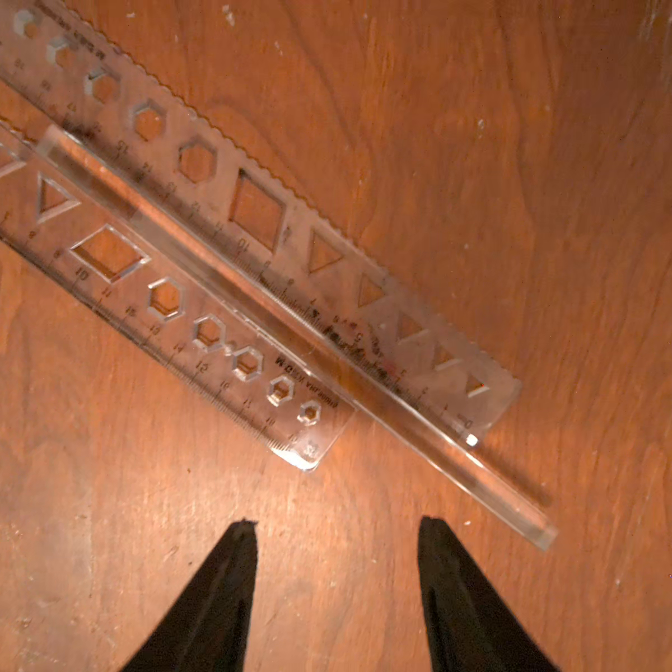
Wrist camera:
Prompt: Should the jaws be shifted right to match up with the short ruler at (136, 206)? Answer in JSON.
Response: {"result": false}

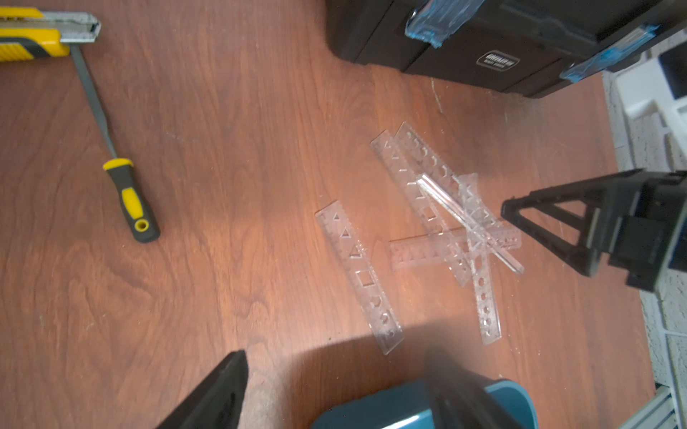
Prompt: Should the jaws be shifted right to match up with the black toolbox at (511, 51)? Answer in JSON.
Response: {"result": true}

